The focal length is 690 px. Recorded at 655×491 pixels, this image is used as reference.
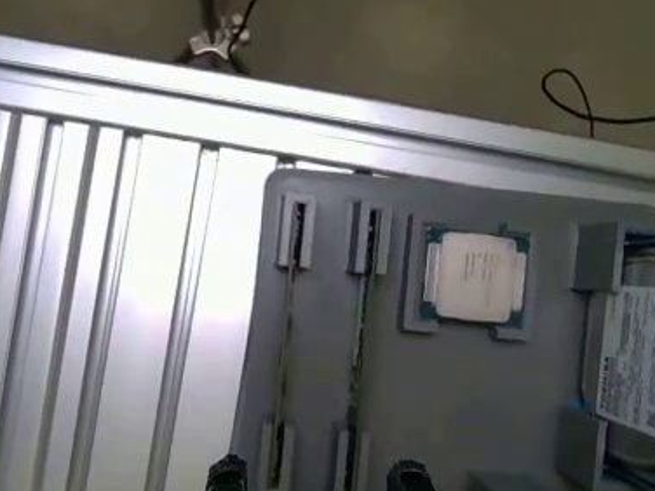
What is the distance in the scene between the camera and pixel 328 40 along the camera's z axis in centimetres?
123.3

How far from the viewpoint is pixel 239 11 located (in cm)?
121.2

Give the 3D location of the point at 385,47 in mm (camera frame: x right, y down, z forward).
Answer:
(100, -349, 1249)

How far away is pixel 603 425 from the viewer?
32.0 centimetres

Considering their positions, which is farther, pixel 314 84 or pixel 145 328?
pixel 314 84

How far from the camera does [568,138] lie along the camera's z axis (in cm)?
36.9

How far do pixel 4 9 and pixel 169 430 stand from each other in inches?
42.95

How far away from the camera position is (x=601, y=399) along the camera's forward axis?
329 mm

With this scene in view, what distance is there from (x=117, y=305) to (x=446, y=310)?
0.162 m

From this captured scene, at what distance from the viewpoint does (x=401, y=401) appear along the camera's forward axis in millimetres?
342

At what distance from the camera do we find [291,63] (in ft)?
4.005

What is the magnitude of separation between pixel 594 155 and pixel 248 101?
181 mm

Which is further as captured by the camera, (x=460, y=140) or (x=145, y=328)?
(x=460, y=140)

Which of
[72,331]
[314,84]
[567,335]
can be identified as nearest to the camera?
[72,331]

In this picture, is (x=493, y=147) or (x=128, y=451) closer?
(x=128, y=451)

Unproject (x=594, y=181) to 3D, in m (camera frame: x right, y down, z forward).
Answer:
(0.139, -0.033, 0.374)

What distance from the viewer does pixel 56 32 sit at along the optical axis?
118.0 centimetres

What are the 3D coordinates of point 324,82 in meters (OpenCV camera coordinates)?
(-0.007, -0.286, 1.228)

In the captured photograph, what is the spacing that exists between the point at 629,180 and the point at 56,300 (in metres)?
0.303

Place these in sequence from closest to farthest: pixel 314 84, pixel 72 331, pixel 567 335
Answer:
1. pixel 72 331
2. pixel 567 335
3. pixel 314 84

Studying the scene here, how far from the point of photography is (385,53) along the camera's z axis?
124.8 cm

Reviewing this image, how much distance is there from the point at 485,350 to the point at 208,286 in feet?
0.467

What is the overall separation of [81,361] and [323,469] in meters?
0.132
